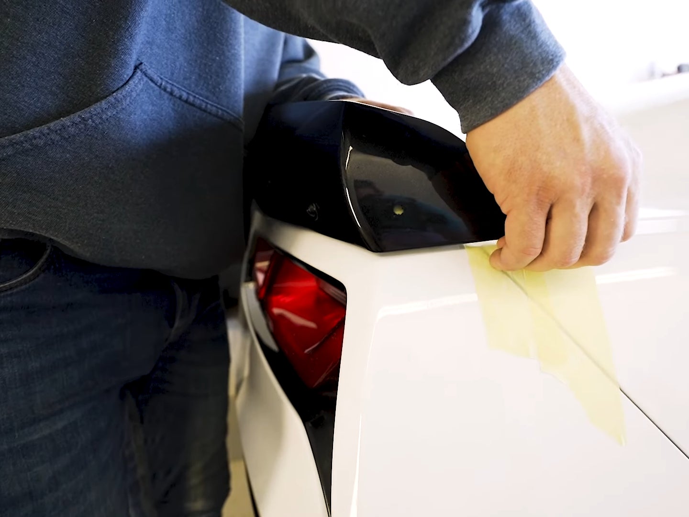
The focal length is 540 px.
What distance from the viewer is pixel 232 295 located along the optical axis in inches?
44.8

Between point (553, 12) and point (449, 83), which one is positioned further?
point (553, 12)

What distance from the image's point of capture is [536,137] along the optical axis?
0.36 meters

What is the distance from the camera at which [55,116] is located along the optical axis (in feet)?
1.50

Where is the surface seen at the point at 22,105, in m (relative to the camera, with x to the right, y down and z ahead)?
(-0.25, -0.12, 0.44)

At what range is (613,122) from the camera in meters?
0.40

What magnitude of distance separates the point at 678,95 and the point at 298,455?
0.84 metres

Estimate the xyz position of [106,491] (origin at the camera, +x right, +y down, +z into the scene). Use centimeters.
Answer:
(-28, 28, 66)

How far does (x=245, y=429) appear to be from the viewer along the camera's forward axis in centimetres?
69

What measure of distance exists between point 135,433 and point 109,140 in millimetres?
446

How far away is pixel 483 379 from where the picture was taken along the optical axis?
40 centimetres

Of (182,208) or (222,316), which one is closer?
(182,208)

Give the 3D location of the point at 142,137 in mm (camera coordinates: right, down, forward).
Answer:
(-183, -110, 503)

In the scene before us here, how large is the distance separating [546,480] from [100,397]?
0.52 m

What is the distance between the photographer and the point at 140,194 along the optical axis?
535 mm

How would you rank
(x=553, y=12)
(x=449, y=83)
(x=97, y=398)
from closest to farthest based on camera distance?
1. (x=449, y=83)
2. (x=97, y=398)
3. (x=553, y=12)

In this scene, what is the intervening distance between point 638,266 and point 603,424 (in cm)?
14

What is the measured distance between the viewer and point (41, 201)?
484 millimetres

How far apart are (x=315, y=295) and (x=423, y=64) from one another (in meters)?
0.28

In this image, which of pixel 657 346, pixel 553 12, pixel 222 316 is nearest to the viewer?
pixel 657 346

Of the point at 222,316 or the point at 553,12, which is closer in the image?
the point at 222,316

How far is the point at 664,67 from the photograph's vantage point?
49.8 inches

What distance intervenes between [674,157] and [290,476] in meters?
0.60
